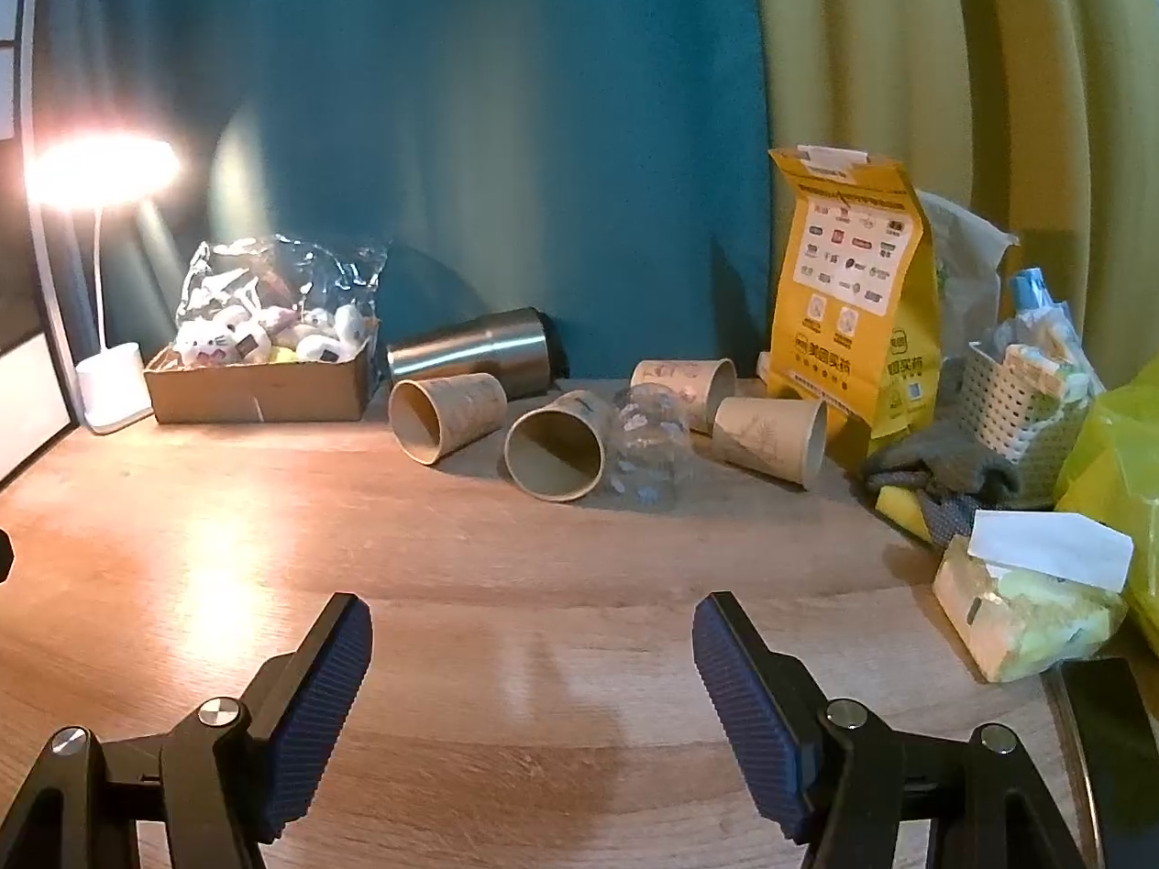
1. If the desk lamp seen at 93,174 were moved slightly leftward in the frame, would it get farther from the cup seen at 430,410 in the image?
Yes
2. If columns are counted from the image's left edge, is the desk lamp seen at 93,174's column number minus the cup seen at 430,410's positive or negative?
Negative
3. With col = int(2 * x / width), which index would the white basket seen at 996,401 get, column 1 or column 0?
Column 1
